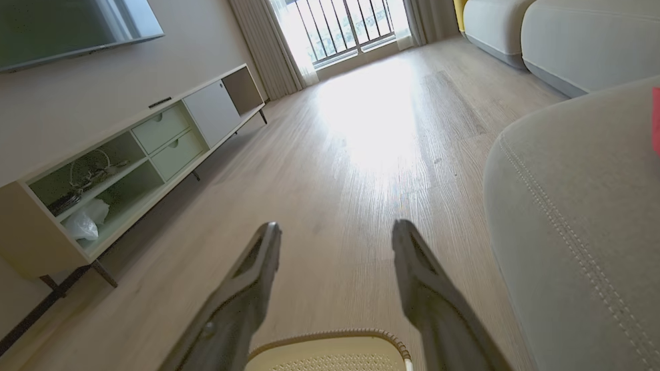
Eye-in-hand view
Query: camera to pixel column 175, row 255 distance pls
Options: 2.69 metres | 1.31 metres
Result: 1.31 metres
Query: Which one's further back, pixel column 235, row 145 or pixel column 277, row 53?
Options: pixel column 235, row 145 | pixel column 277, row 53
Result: pixel column 277, row 53
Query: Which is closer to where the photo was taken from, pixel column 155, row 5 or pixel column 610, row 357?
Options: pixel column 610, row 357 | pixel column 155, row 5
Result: pixel column 610, row 357
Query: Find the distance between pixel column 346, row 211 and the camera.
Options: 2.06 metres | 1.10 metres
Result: 1.10 metres
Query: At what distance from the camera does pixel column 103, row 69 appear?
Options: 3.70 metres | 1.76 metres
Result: 1.76 metres
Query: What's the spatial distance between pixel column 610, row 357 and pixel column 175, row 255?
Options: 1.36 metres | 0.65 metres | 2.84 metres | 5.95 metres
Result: 1.36 metres
